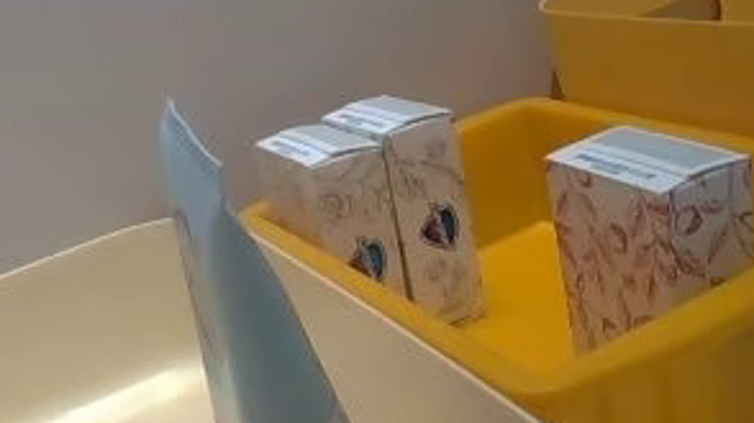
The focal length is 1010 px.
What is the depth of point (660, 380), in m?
0.304
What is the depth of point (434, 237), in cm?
45.2
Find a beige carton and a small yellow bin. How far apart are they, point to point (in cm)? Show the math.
Beige carton: at (650, 208), depth ≈ 31.5 cm
Small yellow bin: at (706, 388), depth ≈ 31.6 cm
Offset across the image ≈ 5.9 cm
Depth offset = 31.6 - 31.5 = 0.1 cm
Distance = sqrt(offset across the image^2 + depth offset^2) = sqrt(5.9^2 + 0.1^2) = 5.9 cm
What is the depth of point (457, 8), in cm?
52.3
